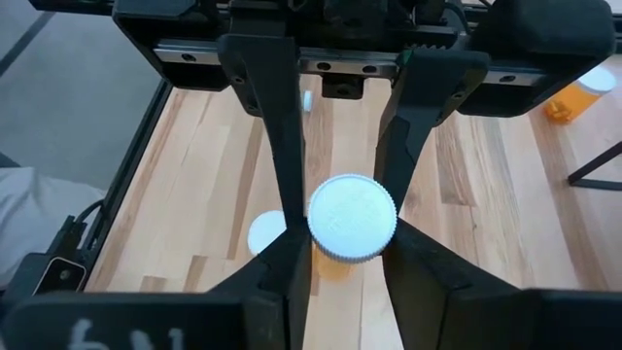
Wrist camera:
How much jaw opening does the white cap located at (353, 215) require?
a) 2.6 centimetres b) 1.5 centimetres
a
